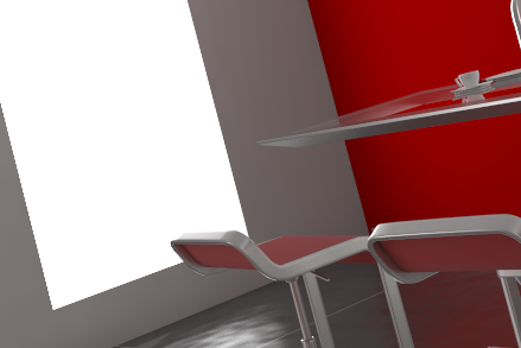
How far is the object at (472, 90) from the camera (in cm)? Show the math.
Opposite edges: (453, 95), (492, 84)
True size ≈ 12.6 cm
Apparent size = √((492 - 453)² + (95 - 84)²) = 41 px
Focal length ≈ 1050 px
Distance = focal length · true size / apparent size = 1050 · 12.6 / 41 = 322.7 cm
